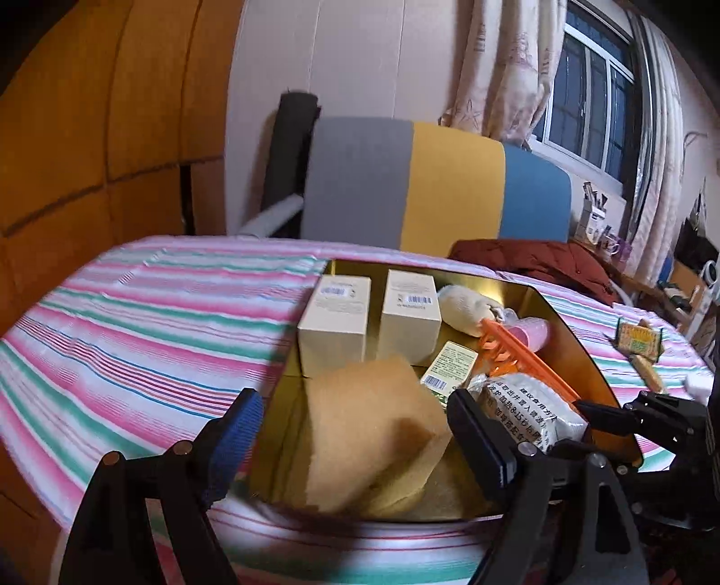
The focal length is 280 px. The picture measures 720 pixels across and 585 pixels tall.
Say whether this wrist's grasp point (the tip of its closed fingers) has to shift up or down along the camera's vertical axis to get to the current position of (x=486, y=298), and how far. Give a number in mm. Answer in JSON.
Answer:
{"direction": "up", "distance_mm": 51}

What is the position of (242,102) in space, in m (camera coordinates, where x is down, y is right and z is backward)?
(-1.023, -0.539, -0.965)

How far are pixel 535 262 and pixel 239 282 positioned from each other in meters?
0.598

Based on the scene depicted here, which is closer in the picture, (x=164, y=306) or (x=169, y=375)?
(x=169, y=375)

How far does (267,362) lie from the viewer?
9.66 inches

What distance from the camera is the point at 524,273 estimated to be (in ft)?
1.697

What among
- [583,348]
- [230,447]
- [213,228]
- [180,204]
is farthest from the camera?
[213,228]

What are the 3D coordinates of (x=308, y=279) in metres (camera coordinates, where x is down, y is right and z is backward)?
(-0.048, -0.063, -0.380)

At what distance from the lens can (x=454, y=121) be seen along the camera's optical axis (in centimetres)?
92.6

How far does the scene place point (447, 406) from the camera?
11.0cm

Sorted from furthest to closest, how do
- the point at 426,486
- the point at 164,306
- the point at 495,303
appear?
the point at 164,306 → the point at 495,303 → the point at 426,486

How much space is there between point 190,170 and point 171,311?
923 millimetres

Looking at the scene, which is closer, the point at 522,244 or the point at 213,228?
the point at 522,244

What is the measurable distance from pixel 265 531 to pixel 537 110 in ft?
4.855

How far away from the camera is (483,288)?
319 mm

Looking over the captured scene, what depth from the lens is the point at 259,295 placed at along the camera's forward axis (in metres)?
0.340

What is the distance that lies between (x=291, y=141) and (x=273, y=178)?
17.3 centimetres

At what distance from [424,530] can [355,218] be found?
96.9 cm

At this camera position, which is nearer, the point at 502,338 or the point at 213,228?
the point at 502,338

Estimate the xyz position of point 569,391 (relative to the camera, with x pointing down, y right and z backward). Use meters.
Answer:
(0.066, 0.183, -0.176)

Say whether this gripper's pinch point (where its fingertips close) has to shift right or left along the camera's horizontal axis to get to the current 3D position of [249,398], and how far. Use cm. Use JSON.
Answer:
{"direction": "left", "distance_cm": 4.1}

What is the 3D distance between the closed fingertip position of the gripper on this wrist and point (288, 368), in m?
0.065

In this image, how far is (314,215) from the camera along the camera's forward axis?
0.980m

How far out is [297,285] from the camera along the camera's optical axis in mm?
365

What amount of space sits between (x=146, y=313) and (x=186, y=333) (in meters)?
0.087

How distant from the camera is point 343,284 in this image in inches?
10.42

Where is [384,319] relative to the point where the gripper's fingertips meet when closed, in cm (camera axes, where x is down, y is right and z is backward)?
(-3.0, 2.6, -9.5)
